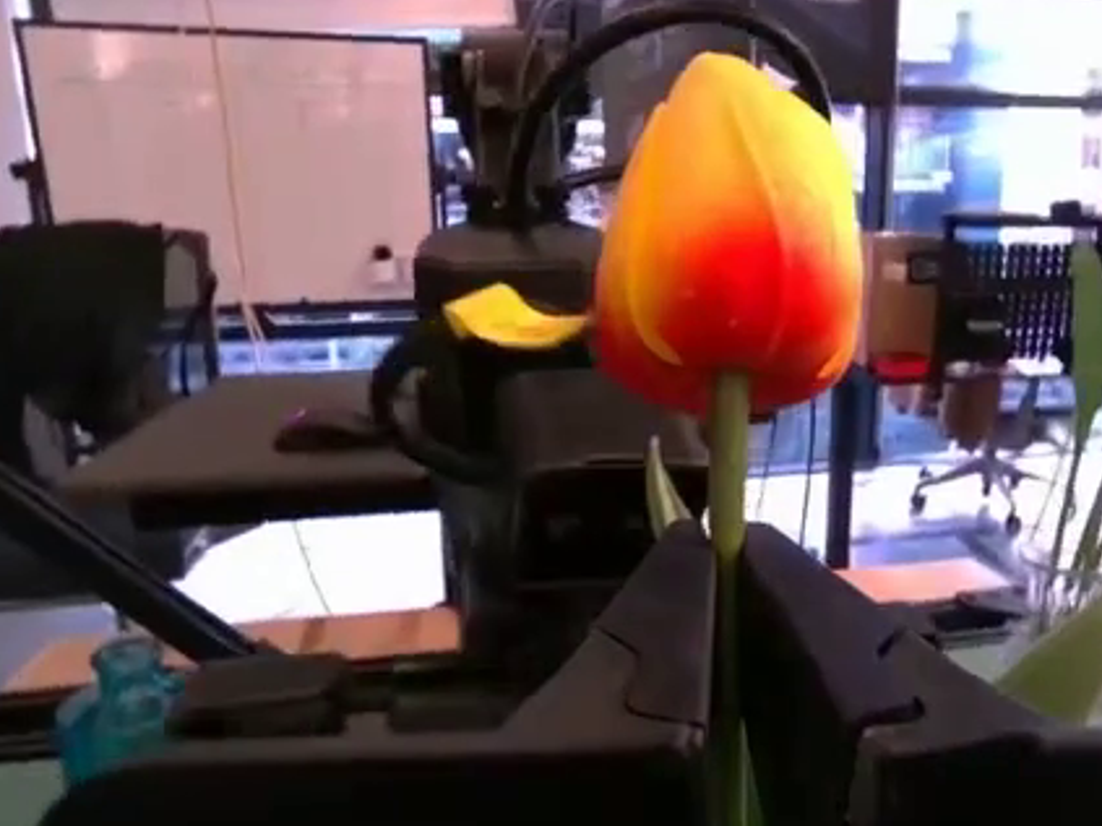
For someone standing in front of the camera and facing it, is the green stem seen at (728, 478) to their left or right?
left
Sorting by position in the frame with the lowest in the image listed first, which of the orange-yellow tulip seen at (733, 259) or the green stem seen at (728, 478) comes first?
the green stem
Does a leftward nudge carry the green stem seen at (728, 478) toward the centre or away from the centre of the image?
toward the centre
